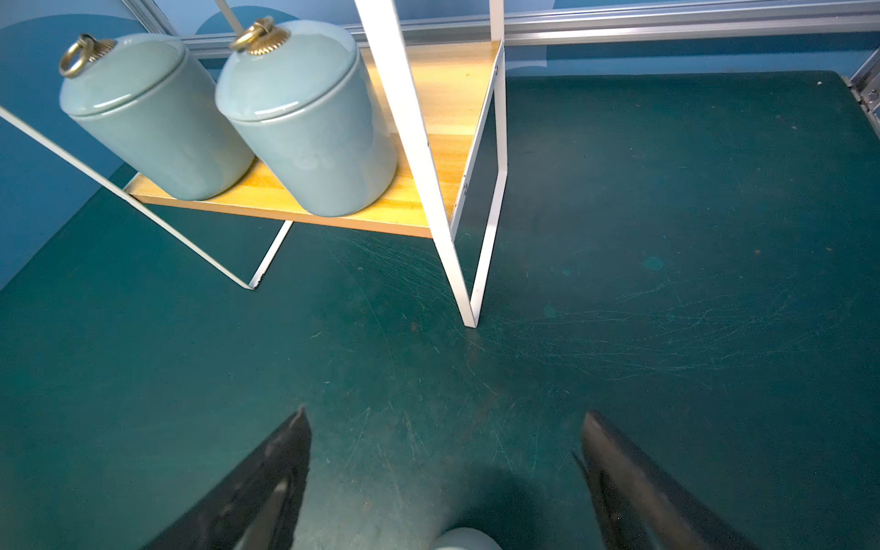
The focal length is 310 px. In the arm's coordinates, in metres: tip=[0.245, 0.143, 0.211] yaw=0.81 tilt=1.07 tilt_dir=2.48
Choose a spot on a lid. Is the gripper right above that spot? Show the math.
Lid: pixel (291, 60)
Going straight down, the gripper lands at: (481, 470)
Offset right in the picture ≈ -0.068 m
Offset up in the picture ≈ 0.150 m
Picture right, in the arm's axes = (cos(yaw), sin(yaw)) = (cos(0.81), sin(0.81)) = (0.689, 0.724)
Picture up, in the arm's axes = (-sin(yaw), cos(yaw)) = (-0.724, 0.689)
Move = offset right × picture right + offset up × picture up = -0.068 × (0.689, 0.724) + 0.150 × (-0.724, 0.689) = (-0.155, 0.054) m
Goal = tip + move = (0.245, 0.143) + (-0.155, 0.054) = (0.090, 0.197) m
Length of the move = √((-0.155)² + 0.054²) = 0.164 m
Lined up (within 0.02 m)? 0.164 ≥ 0.02, so no
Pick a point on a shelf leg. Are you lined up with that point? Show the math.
Shelf leg: pixel (84, 168)
Going straight down, the gripper lands at: (481, 470)
Offset right in the picture ≈ -0.291 m
Offset up in the picture ≈ 0.179 m
Picture right, in the arm's axes = (cos(yaw), sin(yaw)) = (cos(0.81), sin(0.81)) = (0.689, 0.724)
Picture up, in the arm's axes = (-sin(yaw), cos(yaw)) = (-0.724, 0.689)
Move = offset right × picture right + offset up × picture up = -0.291 × (0.689, 0.724) + 0.179 × (-0.724, 0.689) = (-0.330, -0.087) m
Goal = tip + move = (0.245, 0.143) + (-0.330, -0.087) = (-0.085, 0.056) m
Length of the move = √((-0.330)² + (-0.087)²) = 0.341 m
Lined up (within 0.02 m)? 0.341 ≥ 0.02, so no
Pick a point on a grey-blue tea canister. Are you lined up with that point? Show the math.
Grey-blue tea canister: pixel (135, 88)
Going straight down, the gripper lands at: (481, 470)
Offset right in the picture ≈ -0.180 m
Offset up in the picture ≈ 0.170 m
Picture right, in the arm's axes = (cos(yaw), sin(yaw)) = (cos(0.81), sin(0.81)) = (0.689, 0.724)
Picture up, in the arm's axes = (-sin(yaw), cos(yaw)) = (-0.724, 0.689)
Move = offset right × picture right + offset up × picture up = -0.180 × (0.689, 0.724) + 0.170 × (-0.724, 0.689) = (-0.247, -0.013) m
Goal = tip + move = (0.245, 0.143) + (-0.247, -0.013) = (-0.002, 0.130) m
Length of the move = √((-0.247)² + (-0.013)²) = 0.247 m
Lined up (within 0.02 m)? 0.247 ≥ 0.02, so no
